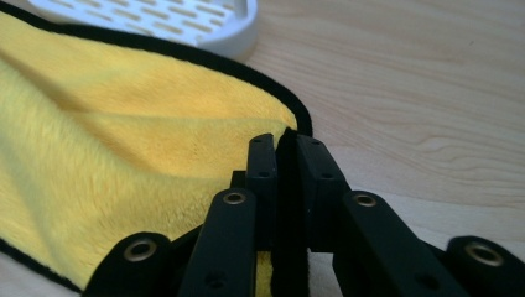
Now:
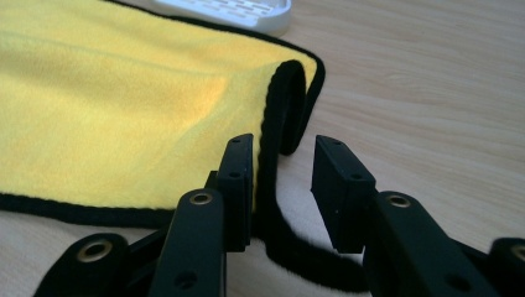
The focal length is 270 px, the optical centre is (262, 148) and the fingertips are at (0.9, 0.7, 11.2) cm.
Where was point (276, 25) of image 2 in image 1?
[235, 48]
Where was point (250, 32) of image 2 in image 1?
[196, 56]
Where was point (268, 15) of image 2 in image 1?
[219, 33]
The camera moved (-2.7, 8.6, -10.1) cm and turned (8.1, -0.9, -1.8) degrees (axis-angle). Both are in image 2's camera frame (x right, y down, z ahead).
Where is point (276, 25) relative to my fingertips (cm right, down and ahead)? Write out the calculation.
Match in image 1: (235, 48)
Lens distortion: small
With the camera's turn undone = (235, 48) rotated by (-8.1, 0.9, 1.8) degrees = (243, 89)
Parallax in y = 89 − 25 = 64 px
Pixels from centre = 89 − 148 = -59 px
Depth = (focal length × move down − pixels from centre × move ahead) ÷ parallax = (270 × 8.6 − (-59) × (-10.1)) ÷ 64 = (2322 − 595.9) ÷ 64 = 1726.1 ÷ 64 = 27.0 cm
Right of the camera = (x − centre x) × depth ÷ focal length = (276 − 262) × 27.0 ÷ 270 = 1.4 cm
Down from the camera = (y − centre y) × depth ÷ focal length = (25 − 148) × 27.0 ÷ 270 = -12.3 cm
Offset = (right, down, depth) − fingertips = (1.4, -12.3, 27.0) − (0.9, 0.7, 11.2) = (0.5, -13.0, 15.8) cm
Between the fingers? no
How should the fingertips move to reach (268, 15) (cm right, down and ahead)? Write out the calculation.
Match in image 1: (219, 33)
Lens distortion: small
With the camera's turn undone = (219, 33) rotated by (-8.1, 0.9, 1.8) degrees = (228, 75)
Parallax in y = 75 − 15 = 60 px
Pixels from centre = 75 − 148 = -73 px
Depth = (focal length × move down − pixels from centre × move ahead) ÷ parallax = (270 × 8.6 − (-73) × (-10.1)) ÷ 60 = (2322 − 737.3) ÷ 60 = 1584.7 ÷ 60 = 26.4 cm
Right of the camera = (x − centre x) × depth ÷ focal length = (268 − 262) × 26.4 ÷ 270 = 0.6 cm
Down from the camera = (y − centre y) × depth ÷ focal length = (15 − 148) × 26.4 ÷ 270 = -13.0 cm
Offset = (right, down, depth) − fingertips = (0.6, -13.0, 26.4) − (0.9, 0.7, 11.2) = (-0.3, -13.7, 15.2) cm
Between the fingers? no
